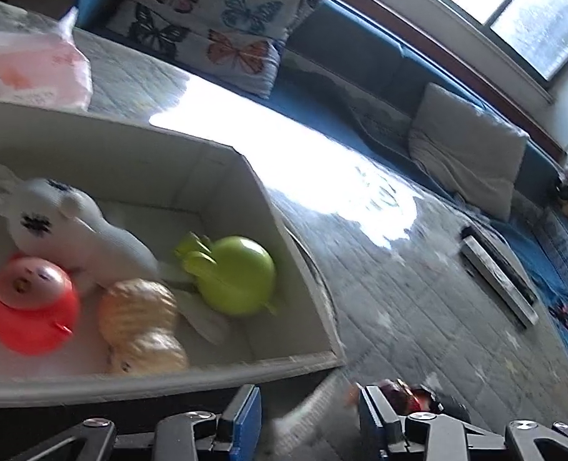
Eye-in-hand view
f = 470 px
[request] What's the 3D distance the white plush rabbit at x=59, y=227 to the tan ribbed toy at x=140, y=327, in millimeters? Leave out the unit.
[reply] 71
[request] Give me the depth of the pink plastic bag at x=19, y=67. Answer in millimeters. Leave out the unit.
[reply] 307
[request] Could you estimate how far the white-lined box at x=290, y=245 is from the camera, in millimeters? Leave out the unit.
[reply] 295
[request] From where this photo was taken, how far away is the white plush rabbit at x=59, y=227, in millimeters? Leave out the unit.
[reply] 233
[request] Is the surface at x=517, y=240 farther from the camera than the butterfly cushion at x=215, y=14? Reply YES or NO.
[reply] YES
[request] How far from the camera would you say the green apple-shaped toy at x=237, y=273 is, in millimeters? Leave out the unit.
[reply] 270
